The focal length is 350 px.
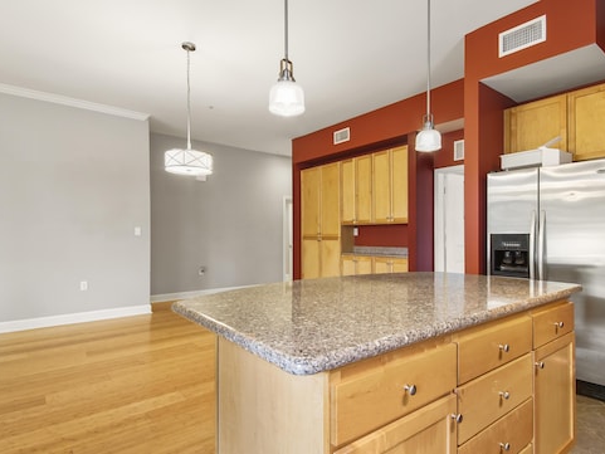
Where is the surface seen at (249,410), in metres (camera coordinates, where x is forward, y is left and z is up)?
(1.12, 0.16, -0.58)

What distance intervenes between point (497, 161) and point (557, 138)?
1.56ft

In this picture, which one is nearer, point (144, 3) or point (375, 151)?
point (144, 3)

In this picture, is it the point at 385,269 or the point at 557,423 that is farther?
the point at 385,269

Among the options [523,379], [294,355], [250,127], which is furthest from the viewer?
[250,127]

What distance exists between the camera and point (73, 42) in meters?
3.18

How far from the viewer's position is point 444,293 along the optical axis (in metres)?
1.56

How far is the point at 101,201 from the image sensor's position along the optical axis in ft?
16.0

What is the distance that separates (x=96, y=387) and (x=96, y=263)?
8.17 ft

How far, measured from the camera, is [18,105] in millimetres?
4390

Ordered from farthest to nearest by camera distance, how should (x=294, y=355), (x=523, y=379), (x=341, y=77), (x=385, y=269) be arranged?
(x=385, y=269), (x=341, y=77), (x=523, y=379), (x=294, y=355)

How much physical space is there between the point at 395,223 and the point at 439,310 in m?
3.33

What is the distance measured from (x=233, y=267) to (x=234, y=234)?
2.12 feet

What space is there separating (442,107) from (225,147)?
14.1 ft

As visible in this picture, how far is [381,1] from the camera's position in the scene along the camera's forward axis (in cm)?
255

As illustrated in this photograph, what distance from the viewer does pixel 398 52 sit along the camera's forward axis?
3.23 m

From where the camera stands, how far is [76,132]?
4719mm

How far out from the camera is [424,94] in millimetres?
4087

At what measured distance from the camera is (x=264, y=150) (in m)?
7.27

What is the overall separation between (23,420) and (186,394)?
0.97 meters

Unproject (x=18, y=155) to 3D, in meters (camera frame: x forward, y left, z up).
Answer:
(4.39, 3.41, 0.86)

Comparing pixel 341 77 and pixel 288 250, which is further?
pixel 288 250

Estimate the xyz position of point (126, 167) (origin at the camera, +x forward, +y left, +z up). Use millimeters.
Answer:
(5079, 2475, 834)
